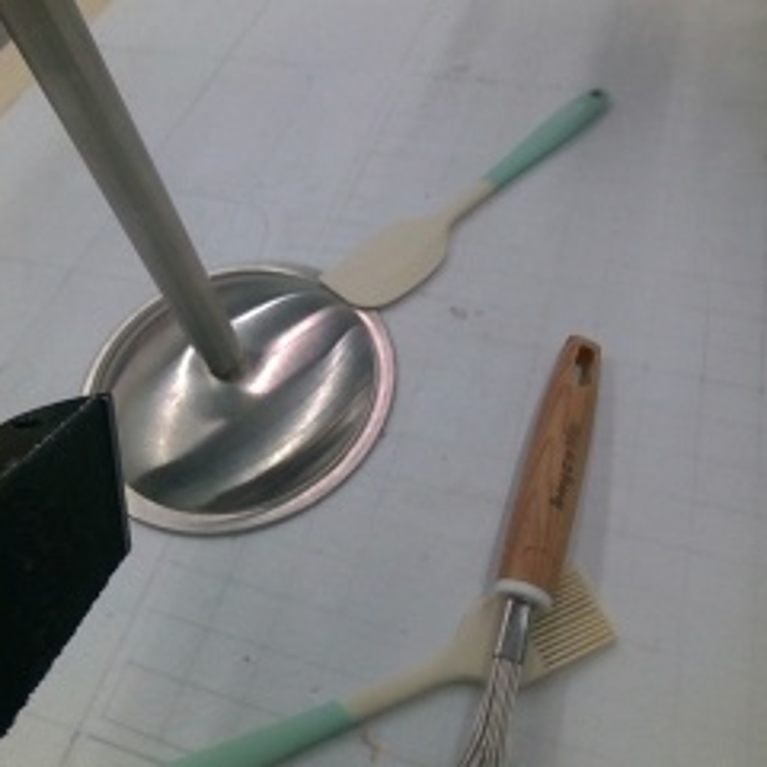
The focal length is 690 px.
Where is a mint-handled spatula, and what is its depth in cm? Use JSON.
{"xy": [397, 257], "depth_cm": 35.1}
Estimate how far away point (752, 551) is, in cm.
25.4
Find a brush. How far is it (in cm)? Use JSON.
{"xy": [573, 631], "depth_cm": 24.0}
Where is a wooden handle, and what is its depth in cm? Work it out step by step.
Pixel: (557, 439)
Endpoints: (526, 463), (582, 476)
Apparent size = √((582 - 526)² + (476 - 463)²) = 57 px
Physical size ≈ 2.1 cm
Depth = focal length · physical size / apparent size = 690 · 2.1 / 57 = 25.4 cm
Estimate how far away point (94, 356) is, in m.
0.34
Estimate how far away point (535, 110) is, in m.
0.41
